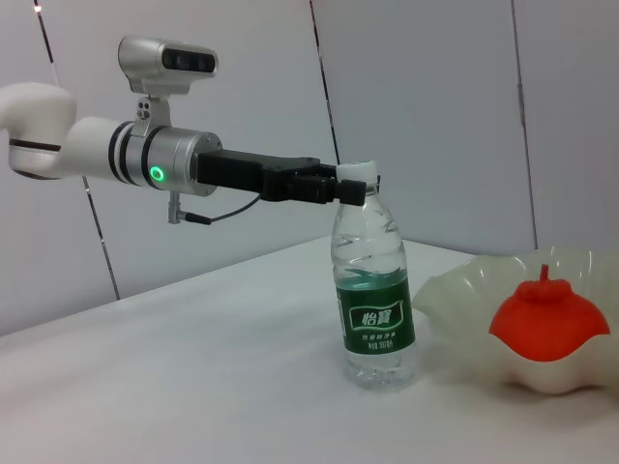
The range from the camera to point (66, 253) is 88.2 cm.
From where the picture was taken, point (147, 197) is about 92.2 cm away.
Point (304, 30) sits 99.0 cm from the camera.
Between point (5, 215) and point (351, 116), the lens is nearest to point (5, 215).
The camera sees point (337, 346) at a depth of 58.7 cm.
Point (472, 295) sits 55.2 cm from the camera.
